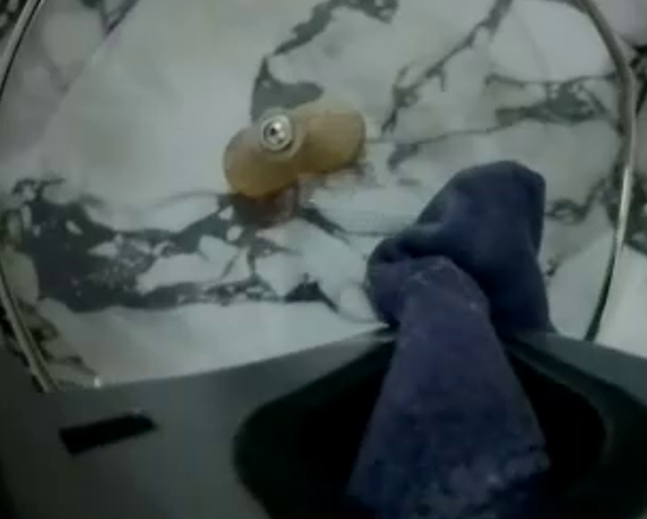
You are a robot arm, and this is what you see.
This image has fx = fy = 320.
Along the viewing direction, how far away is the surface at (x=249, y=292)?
7.5 inches.
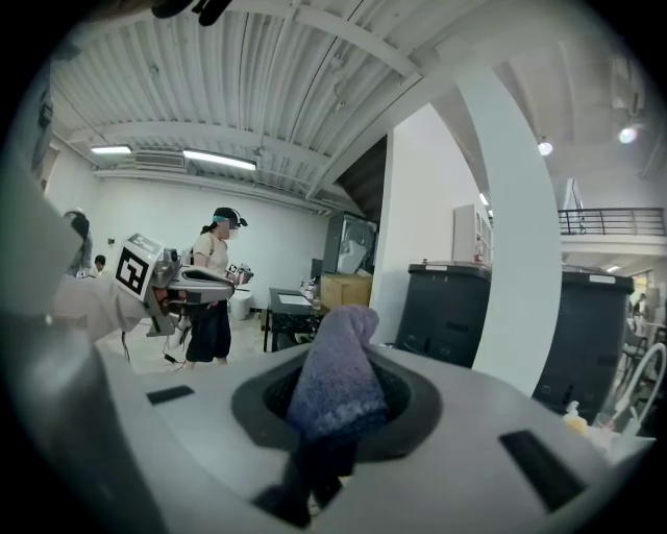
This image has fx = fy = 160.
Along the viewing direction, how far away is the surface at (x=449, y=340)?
27.6 inches.
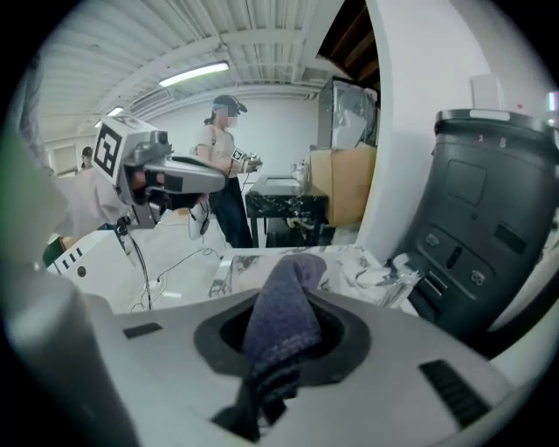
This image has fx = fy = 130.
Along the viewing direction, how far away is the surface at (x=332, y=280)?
16.5 inches.
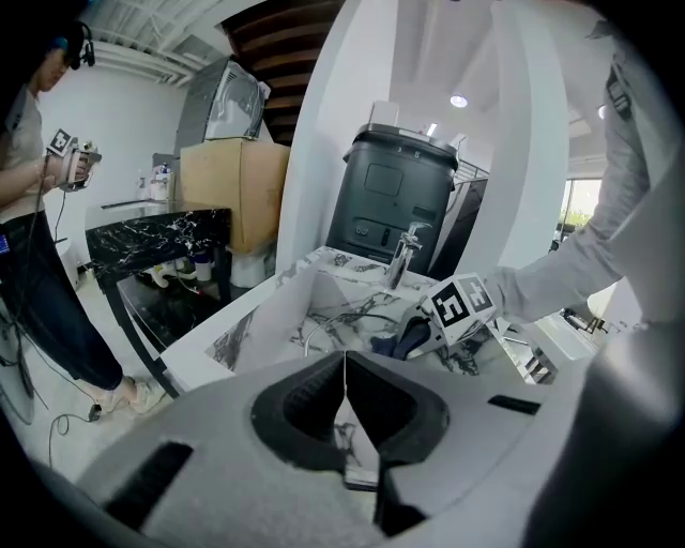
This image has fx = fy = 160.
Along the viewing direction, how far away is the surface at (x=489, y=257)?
16.8 inches.
